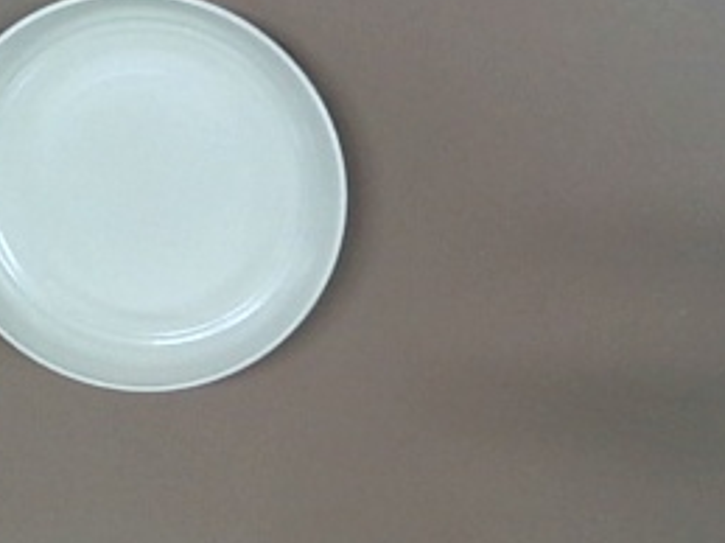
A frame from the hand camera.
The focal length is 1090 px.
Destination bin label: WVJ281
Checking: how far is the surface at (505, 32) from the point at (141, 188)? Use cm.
19.6 cm
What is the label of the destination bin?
WVJ281
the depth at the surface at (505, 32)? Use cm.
52.5 cm
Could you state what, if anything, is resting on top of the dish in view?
Nothing is resting on the dish.
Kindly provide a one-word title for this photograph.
Plate
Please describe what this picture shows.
The picture shows an empty, pale round plate with a raised rim, partly cut off by the frame, on a plain brownish-grey surface.
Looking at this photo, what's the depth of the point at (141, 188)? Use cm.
53.8 cm
